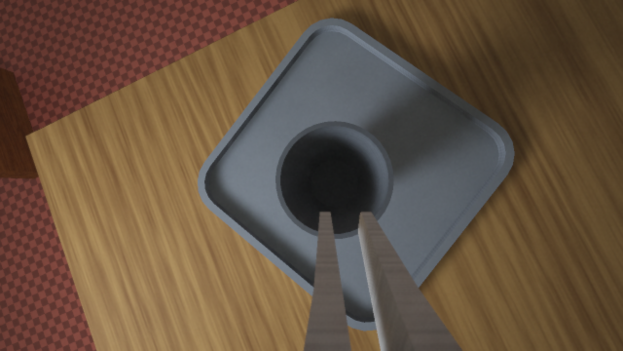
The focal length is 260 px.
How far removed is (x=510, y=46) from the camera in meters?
0.24

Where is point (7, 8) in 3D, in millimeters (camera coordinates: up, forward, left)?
(787, 1206, 1435)

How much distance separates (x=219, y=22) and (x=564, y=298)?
51.67 inches

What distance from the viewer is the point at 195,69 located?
0.27m

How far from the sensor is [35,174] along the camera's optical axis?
110.3cm

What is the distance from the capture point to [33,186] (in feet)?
3.74

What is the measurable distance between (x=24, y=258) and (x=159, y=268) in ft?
4.69

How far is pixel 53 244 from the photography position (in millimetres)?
1114

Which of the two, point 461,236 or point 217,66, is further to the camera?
point 217,66

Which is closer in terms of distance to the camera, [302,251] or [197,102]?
[302,251]

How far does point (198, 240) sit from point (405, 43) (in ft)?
0.92

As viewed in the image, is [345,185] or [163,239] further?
[163,239]

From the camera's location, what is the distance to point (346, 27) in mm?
241

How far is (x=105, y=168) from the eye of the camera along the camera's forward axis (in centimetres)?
27.0

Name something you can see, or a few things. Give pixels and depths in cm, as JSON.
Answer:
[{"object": "cup", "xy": [334, 177], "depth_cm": 24.0}, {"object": "tray", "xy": [409, 124], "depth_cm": 24.0}]

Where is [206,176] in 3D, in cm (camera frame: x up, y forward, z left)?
(-0.1, 24.9, 10.2)

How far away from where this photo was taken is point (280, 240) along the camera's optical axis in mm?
245

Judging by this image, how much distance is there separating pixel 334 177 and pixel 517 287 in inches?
7.38
